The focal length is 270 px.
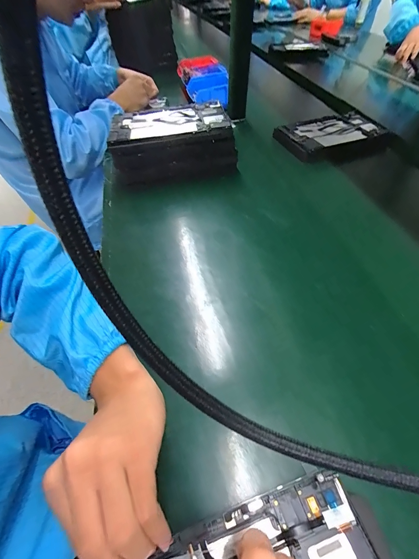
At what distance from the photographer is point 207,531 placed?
209mm

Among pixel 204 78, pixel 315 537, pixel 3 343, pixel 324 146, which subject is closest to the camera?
pixel 315 537

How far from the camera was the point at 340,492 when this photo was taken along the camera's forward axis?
8.72 inches

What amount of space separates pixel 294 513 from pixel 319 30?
188.8 cm

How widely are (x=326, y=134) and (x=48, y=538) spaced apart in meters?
0.86

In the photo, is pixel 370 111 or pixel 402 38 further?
pixel 370 111

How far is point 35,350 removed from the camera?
0.937 feet

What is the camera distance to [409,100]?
1.31 meters

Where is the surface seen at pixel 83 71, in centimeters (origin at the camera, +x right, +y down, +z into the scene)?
(-41.8, -69.0, 89.6)

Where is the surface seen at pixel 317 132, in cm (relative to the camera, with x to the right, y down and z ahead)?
(26.6, -36.0, 66.5)

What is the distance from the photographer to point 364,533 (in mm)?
206

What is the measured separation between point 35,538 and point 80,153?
0.70 meters

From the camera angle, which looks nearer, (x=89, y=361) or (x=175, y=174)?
(x=89, y=361)

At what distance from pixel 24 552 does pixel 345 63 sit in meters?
1.86

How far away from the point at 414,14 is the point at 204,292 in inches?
56.60

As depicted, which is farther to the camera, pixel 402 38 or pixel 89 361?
pixel 402 38

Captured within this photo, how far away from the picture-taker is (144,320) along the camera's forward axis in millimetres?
364

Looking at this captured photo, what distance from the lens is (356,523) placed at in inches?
8.25

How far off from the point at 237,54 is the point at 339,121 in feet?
1.00

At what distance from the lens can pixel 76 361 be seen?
26.1 cm

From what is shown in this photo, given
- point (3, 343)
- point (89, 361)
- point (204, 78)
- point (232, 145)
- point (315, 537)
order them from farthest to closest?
1. point (3, 343)
2. point (204, 78)
3. point (232, 145)
4. point (89, 361)
5. point (315, 537)

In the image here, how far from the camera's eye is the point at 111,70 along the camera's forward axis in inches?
32.53

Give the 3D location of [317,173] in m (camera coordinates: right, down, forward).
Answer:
(0.270, -0.265, 0.673)
